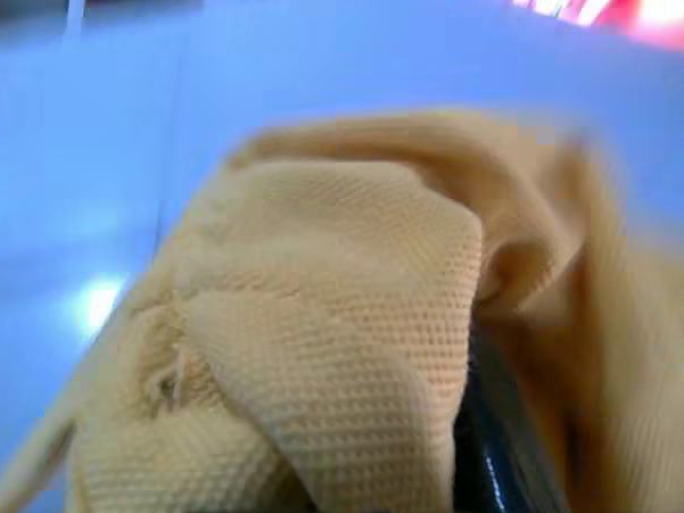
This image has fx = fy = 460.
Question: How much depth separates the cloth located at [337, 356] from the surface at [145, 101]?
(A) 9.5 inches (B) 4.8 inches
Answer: A

